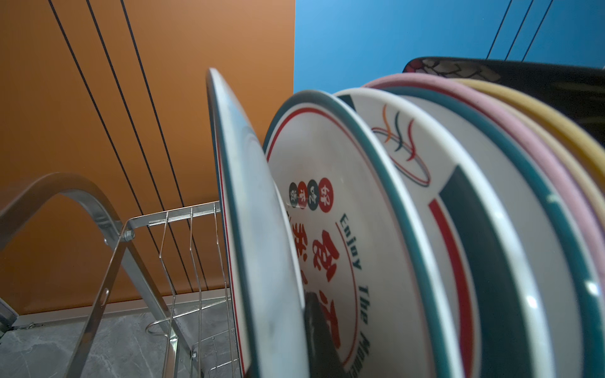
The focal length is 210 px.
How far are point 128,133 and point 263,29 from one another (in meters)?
0.24

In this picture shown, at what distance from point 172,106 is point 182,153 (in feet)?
0.23

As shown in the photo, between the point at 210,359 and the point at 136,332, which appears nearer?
the point at 210,359

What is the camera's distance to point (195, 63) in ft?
0.94

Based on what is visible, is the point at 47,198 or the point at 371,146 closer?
the point at 371,146

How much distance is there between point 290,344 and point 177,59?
33.3cm

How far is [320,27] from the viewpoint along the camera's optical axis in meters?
0.29

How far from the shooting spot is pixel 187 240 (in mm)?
439

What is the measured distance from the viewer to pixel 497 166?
73 mm

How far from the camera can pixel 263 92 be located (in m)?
0.32

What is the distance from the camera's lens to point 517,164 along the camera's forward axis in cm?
7.0

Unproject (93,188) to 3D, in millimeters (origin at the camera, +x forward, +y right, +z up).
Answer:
(164, -155, -4)

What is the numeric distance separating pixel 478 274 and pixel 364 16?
334 mm

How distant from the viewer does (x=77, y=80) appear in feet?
0.90

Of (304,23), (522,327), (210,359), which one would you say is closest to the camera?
(522,327)

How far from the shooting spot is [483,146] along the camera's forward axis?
78 millimetres

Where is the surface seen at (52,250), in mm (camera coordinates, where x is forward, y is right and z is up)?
(399, -456, -119)
